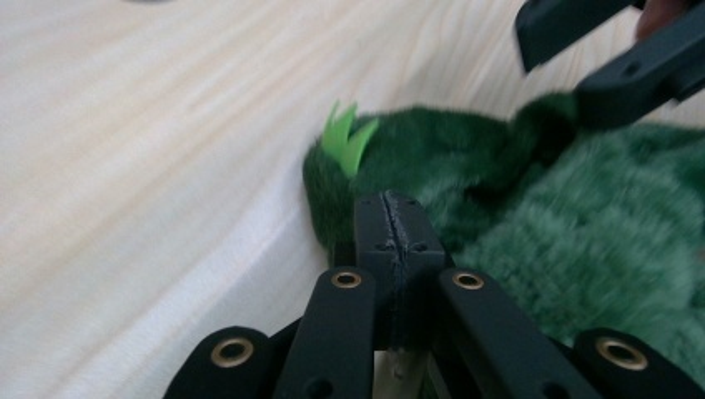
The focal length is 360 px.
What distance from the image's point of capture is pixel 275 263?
141 millimetres

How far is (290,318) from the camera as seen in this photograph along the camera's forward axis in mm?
132

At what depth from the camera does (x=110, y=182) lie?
14.7 cm

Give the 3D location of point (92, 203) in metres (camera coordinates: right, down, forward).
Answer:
(-0.103, 0.002, 0.141)

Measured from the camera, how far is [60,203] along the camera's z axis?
0.139 m

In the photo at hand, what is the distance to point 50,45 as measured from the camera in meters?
0.178

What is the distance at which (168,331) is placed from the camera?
0.123 meters

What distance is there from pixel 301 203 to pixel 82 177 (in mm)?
90

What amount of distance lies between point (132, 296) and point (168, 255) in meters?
0.018

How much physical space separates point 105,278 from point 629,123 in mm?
177

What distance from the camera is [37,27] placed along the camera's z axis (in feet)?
0.600

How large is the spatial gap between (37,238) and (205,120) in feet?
0.261

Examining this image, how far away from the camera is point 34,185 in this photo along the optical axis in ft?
0.462

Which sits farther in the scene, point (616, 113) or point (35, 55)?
point (35, 55)

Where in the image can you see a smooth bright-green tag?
[346, 138]

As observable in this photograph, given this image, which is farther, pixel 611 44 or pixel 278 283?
pixel 611 44

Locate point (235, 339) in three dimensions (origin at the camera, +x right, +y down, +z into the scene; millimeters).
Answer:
(-19, 23, 60)

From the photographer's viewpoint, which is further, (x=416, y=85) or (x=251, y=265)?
(x=416, y=85)
